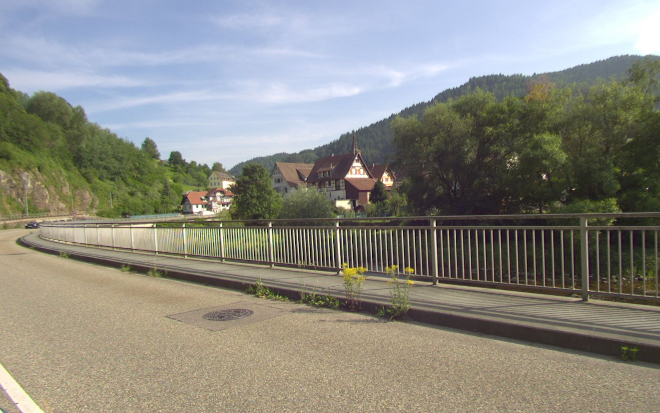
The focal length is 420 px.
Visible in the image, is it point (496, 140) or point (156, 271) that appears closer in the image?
point (156, 271)

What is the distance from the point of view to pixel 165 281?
10.8 meters

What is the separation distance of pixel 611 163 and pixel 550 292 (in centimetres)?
3356

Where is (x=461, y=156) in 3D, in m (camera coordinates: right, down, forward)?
(13.21, -4.91, 42.18)

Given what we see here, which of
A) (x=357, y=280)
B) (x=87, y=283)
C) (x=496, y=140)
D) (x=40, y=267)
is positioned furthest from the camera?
(x=496, y=140)

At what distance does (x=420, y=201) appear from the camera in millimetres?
51025

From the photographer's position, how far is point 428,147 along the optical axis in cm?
4339

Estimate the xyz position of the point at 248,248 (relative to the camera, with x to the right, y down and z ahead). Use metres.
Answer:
(-2.20, 1.11, 11.60)

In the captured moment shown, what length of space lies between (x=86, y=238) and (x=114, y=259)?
897 cm

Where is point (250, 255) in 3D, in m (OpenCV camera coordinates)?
(-2.12, 1.29, 11.45)

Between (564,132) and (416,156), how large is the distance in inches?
598

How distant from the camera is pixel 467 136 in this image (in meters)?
45.6

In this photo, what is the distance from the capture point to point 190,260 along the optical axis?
13.4 meters

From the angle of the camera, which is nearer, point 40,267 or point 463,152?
point 40,267

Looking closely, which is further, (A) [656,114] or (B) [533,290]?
(A) [656,114]

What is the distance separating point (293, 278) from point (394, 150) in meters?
44.7

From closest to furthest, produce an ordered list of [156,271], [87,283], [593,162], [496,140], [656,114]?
[87,283]
[156,271]
[593,162]
[656,114]
[496,140]

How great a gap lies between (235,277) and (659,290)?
7.69m

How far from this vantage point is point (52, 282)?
11.2 m

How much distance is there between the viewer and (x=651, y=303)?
5.16 meters

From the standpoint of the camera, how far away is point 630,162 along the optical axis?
39.5 m

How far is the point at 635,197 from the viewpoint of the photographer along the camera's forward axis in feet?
115

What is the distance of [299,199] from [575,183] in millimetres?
30644
